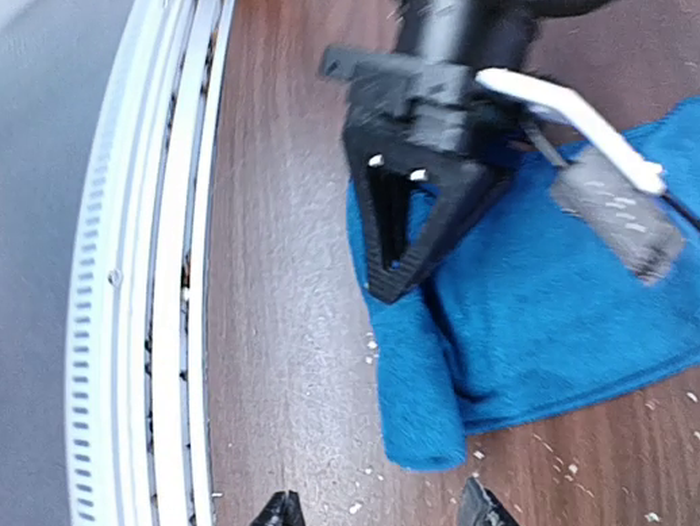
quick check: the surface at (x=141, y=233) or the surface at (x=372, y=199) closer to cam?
The surface at (x=372, y=199), it seems.
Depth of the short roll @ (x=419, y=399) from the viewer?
It's 19cm away.
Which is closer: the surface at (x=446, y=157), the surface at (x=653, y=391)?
Should be the surface at (x=446, y=157).
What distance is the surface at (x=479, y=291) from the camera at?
The camera is 22cm from the surface at (x=479, y=291).
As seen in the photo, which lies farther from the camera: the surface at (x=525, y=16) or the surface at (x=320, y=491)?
Looks like the surface at (x=320, y=491).
